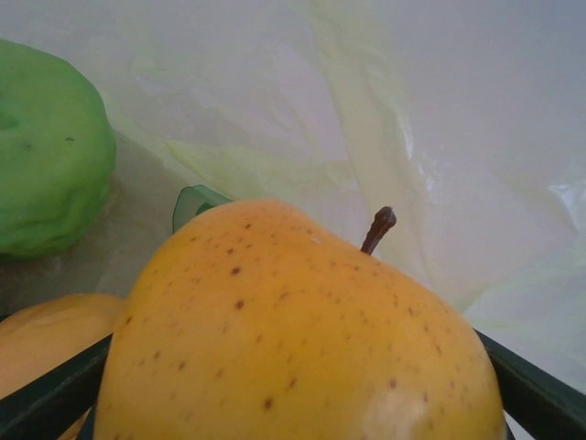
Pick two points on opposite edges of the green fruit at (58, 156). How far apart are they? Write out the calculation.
Real size ≈ 6.2 cm
Opposite edges: (58, 58), (58, 251)
Size in pixels = 251 − 58 = 193 px
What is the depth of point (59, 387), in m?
0.07
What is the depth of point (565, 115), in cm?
29.0
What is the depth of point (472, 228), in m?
0.23
